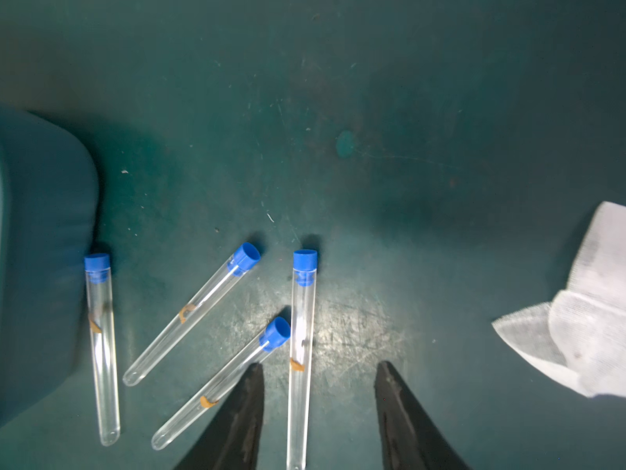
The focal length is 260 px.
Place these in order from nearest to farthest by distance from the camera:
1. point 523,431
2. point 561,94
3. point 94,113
point 561,94
point 523,431
point 94,113

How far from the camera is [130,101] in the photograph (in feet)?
0.66

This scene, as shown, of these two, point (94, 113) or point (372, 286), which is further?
point (94, 113)

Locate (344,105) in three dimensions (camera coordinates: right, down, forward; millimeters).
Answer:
(20, -75, 162)

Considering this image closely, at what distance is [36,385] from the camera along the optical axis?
21.0 cm

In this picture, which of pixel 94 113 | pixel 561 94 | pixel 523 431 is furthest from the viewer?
pixel 94 113

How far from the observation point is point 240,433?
6.9cm

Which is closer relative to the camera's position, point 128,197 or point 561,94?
point 561,94

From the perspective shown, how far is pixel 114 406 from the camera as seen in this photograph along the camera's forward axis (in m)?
0.24

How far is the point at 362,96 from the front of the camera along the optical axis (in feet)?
0.52

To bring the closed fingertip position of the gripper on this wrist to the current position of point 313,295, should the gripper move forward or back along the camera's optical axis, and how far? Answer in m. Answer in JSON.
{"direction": "forward", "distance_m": 0.084}

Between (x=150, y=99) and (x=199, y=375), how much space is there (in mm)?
204

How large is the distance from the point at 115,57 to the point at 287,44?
13.9 centimetres

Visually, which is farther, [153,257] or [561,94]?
[153,257]

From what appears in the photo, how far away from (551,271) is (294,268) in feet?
0.48

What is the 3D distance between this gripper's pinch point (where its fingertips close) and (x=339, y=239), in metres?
0.09

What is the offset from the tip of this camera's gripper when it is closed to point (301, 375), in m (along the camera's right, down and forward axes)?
(-0.013, 0.046, 0.097)

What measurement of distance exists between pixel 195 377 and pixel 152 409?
0.06 m

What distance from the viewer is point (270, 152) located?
0.18 meters

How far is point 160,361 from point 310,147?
20.6 centimetres

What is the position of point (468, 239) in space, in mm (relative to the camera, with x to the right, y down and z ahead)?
(92, 2, 155)

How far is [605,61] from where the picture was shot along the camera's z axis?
12.9 cm

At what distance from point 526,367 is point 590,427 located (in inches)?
1.77

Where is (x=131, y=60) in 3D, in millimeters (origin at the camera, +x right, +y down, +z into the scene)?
(-137, -122, 195)

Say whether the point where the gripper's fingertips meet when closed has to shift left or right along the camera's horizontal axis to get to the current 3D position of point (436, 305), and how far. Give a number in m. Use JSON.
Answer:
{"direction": "right", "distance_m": 0.071}

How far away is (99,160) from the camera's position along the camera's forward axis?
0.21 m

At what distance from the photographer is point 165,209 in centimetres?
20.4
